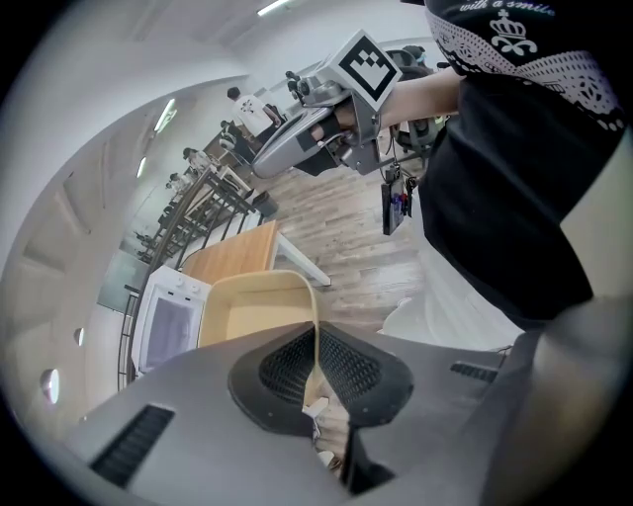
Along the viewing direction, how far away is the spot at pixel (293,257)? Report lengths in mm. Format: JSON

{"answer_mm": 790}

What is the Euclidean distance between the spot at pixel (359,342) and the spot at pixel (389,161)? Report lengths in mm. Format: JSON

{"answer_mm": 239}

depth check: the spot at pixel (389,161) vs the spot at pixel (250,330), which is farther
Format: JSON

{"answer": "spot at pixel (389,161)"}

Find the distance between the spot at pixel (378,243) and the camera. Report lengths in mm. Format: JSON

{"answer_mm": 1146}

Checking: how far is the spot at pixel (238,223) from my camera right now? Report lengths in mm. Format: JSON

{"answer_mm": 2062}

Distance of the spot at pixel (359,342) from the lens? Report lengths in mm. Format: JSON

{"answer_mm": 76}

